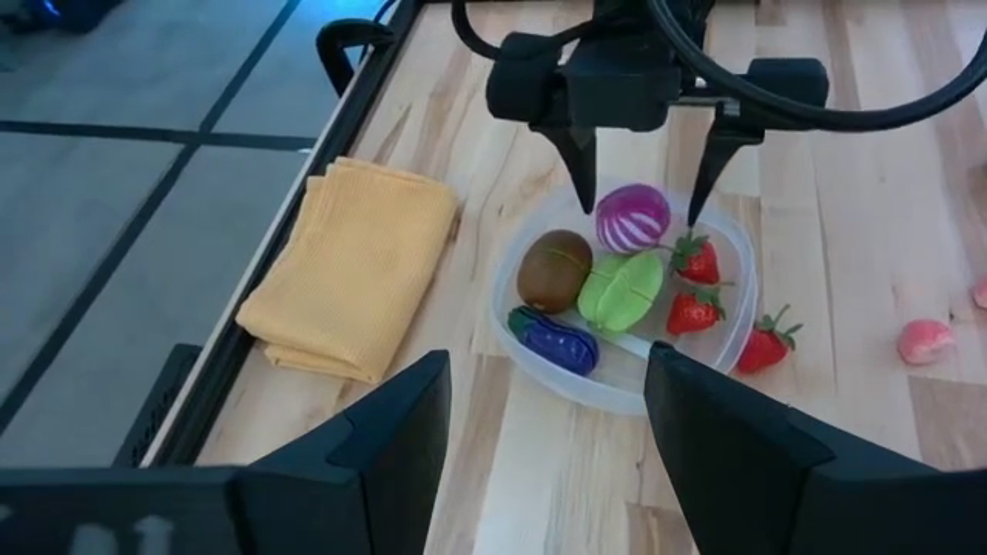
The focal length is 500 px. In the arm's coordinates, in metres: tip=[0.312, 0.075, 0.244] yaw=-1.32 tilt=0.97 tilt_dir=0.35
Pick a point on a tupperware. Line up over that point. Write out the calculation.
Tupperware: pixel (543, 367)
Going straight down, the gripper lands at: (574, 541)
Error right in the picture ≈ -0.009 m
Error up in the picture ≈ 0.093 m
Picture right, in the arm's axes = (cos(yaw), sin(yaw)) = (cos(-1.32), sin(-1.32)) = (0.248, -0.969)
Picture up, in the arm's axes = (-sin(yaw), cos(yaw)) = (0.969, 0.248)
Move = error right · picture right + error up · picture up = -0.009 · (0.248, -0.969) + 0.093 · (0.969, 0.248) = (0.088, 0.032) m
Goal = tip + move = (0.312, 0.075) + (0.088, 0.032) = (0.400, 0.107) m
Length of the move = √(0.088² + 0.032²) = 0.094 m
Already lined up (within 0.02 m)? 0.094 ≥ 0.02, so no
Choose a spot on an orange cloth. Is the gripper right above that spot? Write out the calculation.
Orange cloth: pixel (353, 265)
Going straight down, the gripper lands at: (574, 541)
Error right in the picture ≈ -0.164 m
Error up in the picture ≈ 0.206 m
Picture right, in the arm's axes = (cos(yaw), sin(yaw)) = (cos(-1.32), sin(-1.32)) = (0.248, -0.969)
Picture up, in the arm's axes = (-sin(yaw), cos(yaw)) = (0.969, 0.248)
Move = error right · picture right + error up · picture up = -0.164 · (0.248, -0.969) + 0.206 · (0.969, 0.248) = (0.159, 0.210) m
Goal = tip + move = (0.312, 0.075) + (0.159, 0.210) = (0.471, 0.285) m
Length of the move = √(0.159² + 0.210²) = 0.263 m
Lined up (within 0.02 m)? 0.263 ≥ 0.02, so no
